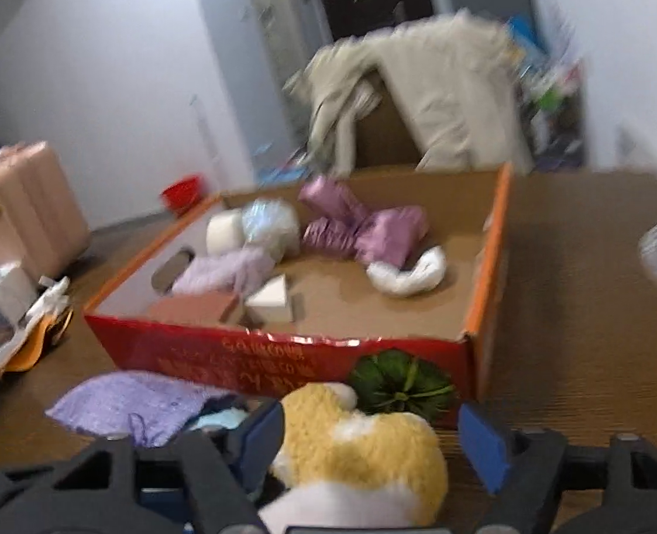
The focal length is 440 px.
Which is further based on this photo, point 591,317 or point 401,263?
point 401,263

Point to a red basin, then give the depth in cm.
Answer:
(183, 192), 297.3 cm

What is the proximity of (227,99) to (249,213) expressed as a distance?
2519 mm

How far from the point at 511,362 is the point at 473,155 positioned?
771mm

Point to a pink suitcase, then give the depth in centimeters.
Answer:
(14, 206), 56.9 centimeters

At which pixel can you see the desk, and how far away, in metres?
(634,352), 0.226 metres

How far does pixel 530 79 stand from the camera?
5.053 ft

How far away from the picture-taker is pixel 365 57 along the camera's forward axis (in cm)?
97.4

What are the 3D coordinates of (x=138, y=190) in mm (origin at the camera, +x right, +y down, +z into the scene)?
(-1540, -639, 3260)

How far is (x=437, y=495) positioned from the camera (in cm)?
16.1

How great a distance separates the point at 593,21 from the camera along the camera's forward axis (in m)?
1.119

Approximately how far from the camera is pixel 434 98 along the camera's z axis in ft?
3.083

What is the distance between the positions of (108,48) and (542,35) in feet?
9.693

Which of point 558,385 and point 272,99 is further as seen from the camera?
point 272,99

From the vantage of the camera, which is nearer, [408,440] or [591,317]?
[408,440]

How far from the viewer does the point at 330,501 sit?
0.148 m

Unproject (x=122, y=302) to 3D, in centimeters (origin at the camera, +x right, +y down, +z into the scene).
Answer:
(-19.5, 3.0, 37.8)

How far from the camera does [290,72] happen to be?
370.2 centimetres

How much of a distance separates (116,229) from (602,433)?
397.3 centimetres

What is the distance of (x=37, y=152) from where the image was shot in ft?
2.012
